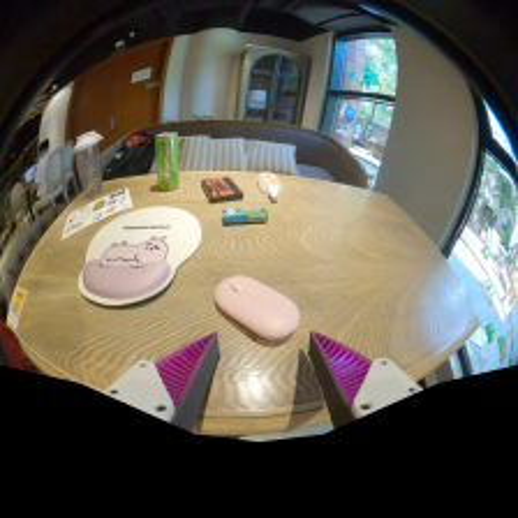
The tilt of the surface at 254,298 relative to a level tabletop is 4°.
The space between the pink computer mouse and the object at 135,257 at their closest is 7 centimetres.
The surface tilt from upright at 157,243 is 89°.
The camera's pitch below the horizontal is 43°.
